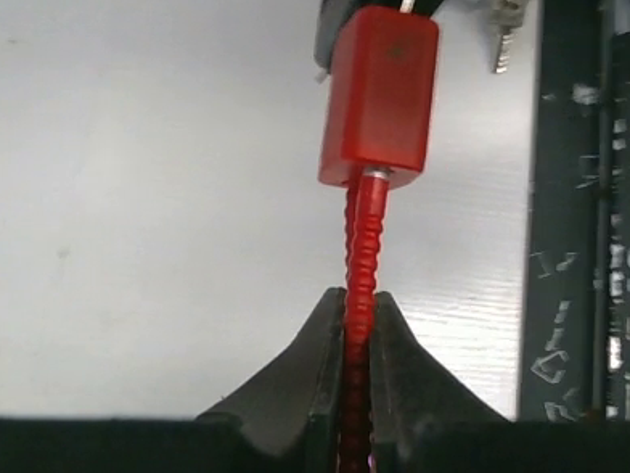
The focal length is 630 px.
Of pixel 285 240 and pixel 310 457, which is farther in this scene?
pixel 285 240

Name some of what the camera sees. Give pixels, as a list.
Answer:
- ribbed red cable (364, 240)

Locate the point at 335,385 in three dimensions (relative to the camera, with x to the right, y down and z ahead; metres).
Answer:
(0.003, 0.021, 0.091)

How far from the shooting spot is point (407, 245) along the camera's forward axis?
315 millimetres

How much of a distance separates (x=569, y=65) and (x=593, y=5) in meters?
0.043

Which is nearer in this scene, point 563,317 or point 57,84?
point 563,317

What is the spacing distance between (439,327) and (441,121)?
0.108 metres

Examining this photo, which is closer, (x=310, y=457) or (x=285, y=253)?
(x=310, y=457)

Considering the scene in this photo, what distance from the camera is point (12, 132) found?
0.345 meters

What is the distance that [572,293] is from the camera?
0.319 meters

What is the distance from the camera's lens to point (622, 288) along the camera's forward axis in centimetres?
30.0

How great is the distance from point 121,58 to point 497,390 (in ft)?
0.865

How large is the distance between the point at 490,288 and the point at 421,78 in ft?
0.698

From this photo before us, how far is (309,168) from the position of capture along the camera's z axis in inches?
12.89

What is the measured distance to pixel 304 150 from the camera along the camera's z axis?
0.330 meters

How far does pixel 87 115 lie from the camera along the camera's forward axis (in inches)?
13.52

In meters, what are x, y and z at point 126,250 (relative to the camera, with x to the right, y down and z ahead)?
(-0.095, 0.007, 0.326)

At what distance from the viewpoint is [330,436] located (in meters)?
0.072
